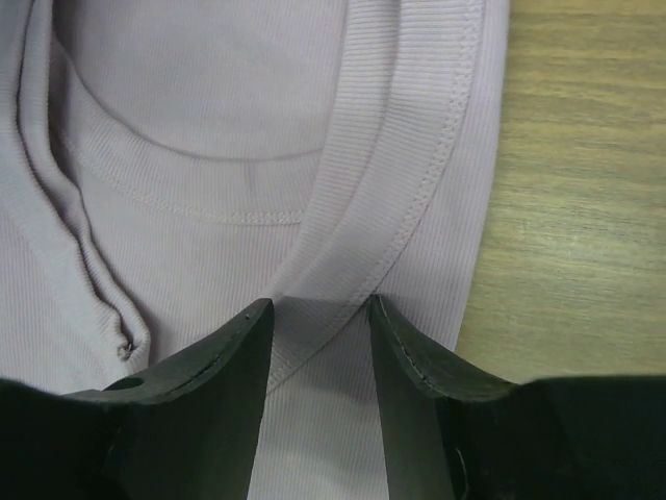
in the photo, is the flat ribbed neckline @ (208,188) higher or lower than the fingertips Higher.
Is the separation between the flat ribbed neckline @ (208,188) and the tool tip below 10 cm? Yes.
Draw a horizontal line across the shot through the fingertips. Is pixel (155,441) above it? No.
